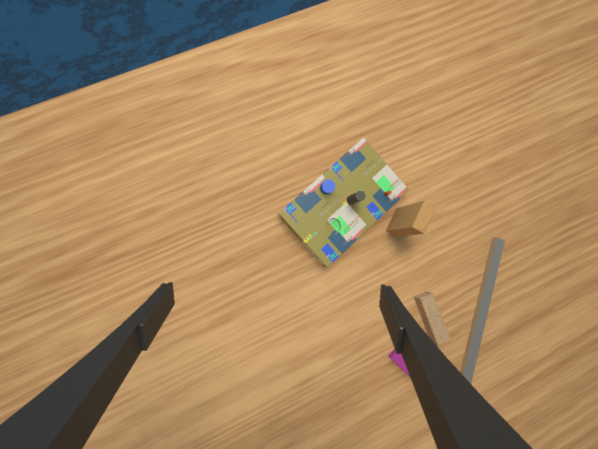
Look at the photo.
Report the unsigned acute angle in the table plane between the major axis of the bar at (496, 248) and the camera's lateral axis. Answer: 73 deg
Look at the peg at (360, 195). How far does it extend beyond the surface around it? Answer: 33 millimeters
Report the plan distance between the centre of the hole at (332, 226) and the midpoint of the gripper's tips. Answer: 91 millimeters
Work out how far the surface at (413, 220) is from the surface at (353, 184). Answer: 76 millimeters
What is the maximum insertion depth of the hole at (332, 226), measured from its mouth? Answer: 6 millimeters
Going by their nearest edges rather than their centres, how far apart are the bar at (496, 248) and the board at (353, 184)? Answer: 119 millimeters
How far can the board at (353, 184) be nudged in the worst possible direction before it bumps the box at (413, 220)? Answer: 8 millimeters
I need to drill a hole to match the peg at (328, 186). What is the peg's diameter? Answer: 14 millimeters
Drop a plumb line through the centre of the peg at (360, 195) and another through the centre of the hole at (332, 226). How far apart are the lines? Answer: 34 millimeters
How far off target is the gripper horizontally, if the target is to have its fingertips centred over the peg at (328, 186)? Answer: 111 millimeters
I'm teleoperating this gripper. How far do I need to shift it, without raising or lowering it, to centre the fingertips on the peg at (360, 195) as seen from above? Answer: 123 millimeters
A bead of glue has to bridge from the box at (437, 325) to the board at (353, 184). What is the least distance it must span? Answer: 92 millimeters
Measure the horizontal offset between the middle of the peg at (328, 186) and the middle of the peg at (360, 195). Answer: 29 millimeters
